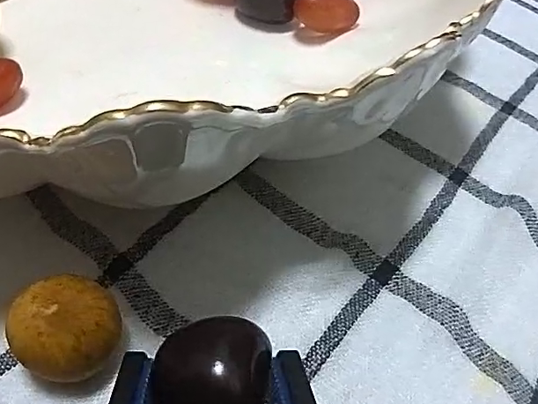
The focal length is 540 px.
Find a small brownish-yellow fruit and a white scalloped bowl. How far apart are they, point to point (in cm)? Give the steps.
Small brownish-yellow fruit: pixel (63, 328), depth ≈ 11.7 cm
White scalloped bowl: pixel (114, 151), depth ≈ 9.9 cm
Offset in the image plane ≈ 4.0 cm
Depth offset = 11.7 - 9.9 = 1.8 cm
Straight-line distance = sqrt(offset in the image plane^2 + depth offset^2) = sqrt(4.0^2 + 1.8^2) = 4.4 cm
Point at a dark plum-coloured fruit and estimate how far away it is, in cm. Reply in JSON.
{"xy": [214, 376], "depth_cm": 10.9}
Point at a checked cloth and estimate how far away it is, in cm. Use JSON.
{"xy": [510, 282], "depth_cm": 14.6}
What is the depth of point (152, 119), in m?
0.09
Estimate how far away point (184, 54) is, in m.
0.20
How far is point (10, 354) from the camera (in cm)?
13.4
